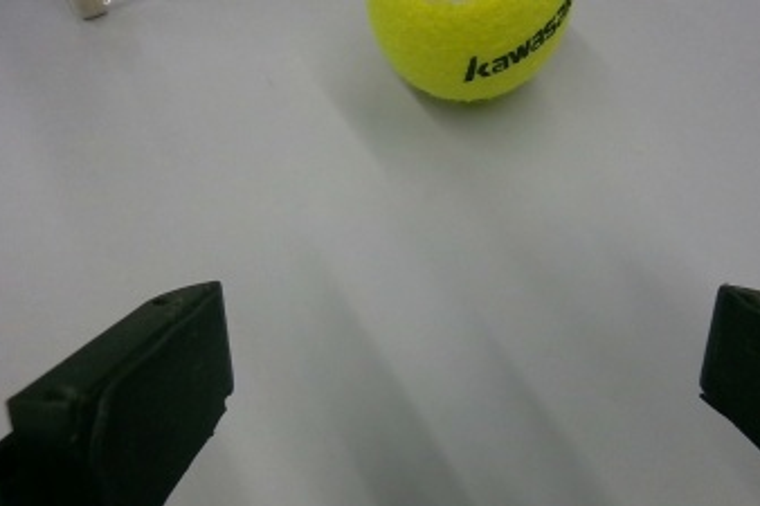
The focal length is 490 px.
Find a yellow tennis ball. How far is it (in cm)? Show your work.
Pixel: (466, 48)
Endpoints: (383, 50), (554, 50)
Apparent size = 554 - 383 = 171 px
Real size: about 5.3 cm
Distance = focal length * real size / apparent size = 490 * 5.3 / 171 = 15.2 cm
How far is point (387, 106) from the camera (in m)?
0.182
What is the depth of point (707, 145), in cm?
17.3
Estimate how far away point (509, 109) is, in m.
0.180
